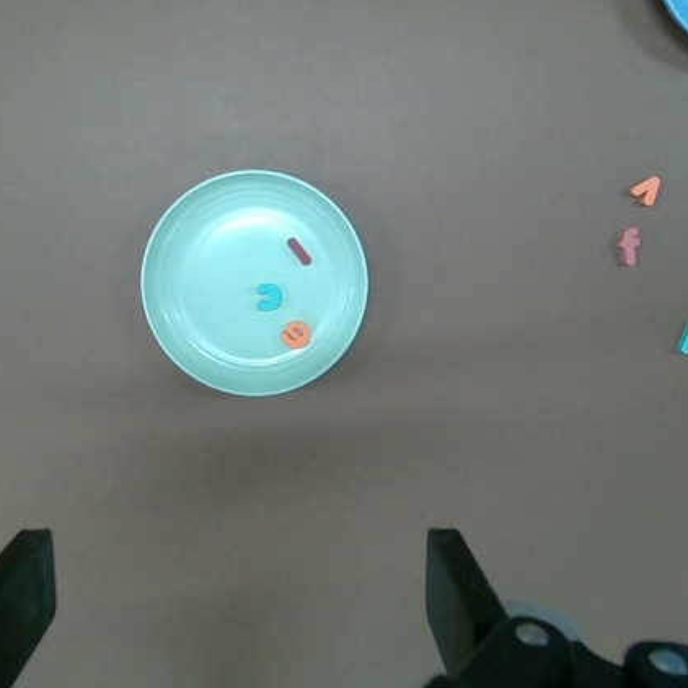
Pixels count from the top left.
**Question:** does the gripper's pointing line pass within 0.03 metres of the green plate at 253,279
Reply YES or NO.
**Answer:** NO

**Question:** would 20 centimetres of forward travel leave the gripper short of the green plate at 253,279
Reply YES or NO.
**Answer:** YES

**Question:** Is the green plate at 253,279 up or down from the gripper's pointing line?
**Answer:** up

